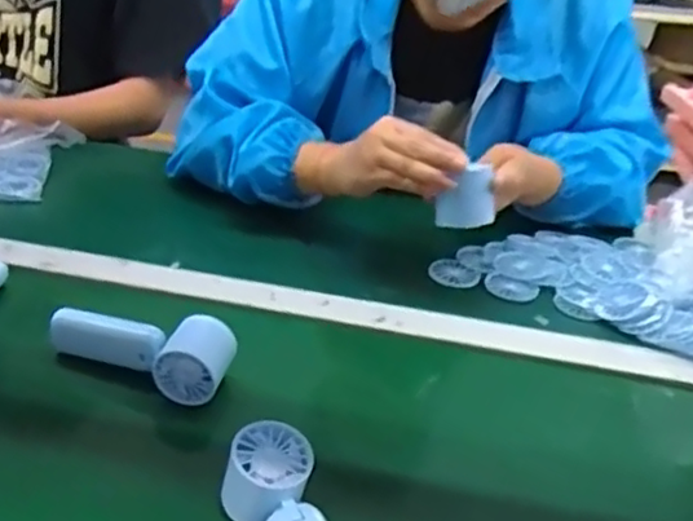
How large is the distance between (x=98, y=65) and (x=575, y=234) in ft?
2.218

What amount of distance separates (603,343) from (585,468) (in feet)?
0.499

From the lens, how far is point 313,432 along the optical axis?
980mm

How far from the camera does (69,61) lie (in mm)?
1040

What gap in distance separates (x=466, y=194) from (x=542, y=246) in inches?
7.35

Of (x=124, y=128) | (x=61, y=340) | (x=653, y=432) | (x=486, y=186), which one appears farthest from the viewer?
(x=124, y=128)

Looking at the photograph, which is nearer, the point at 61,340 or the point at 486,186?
the point at 61,340

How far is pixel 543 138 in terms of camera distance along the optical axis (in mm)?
920

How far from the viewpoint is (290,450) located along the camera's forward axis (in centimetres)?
49.7

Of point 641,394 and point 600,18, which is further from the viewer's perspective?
point 600,18

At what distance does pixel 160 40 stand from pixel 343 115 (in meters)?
0.317

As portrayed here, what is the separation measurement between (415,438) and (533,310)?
23.9 centimetres

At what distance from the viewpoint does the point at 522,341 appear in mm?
745

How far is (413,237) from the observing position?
87.0 cm

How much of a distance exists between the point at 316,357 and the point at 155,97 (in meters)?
0.426

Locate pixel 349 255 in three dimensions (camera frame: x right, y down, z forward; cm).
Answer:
(0.1, -0.5, 88.5)

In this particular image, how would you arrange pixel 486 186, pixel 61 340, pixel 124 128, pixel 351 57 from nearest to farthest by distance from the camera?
pixel 61 340, pixel 486 186, pixel 351 57, pixel 124 128

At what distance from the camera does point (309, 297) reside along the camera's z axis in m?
0.720

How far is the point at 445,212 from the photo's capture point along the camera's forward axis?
0.751 m

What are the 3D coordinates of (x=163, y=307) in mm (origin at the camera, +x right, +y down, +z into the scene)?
(-206, 52, 831)

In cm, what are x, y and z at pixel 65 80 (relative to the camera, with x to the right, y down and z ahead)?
(-40.1, -25.7, 105.2)

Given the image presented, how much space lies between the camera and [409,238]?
2.857 feet

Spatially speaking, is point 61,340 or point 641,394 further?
point 641,394
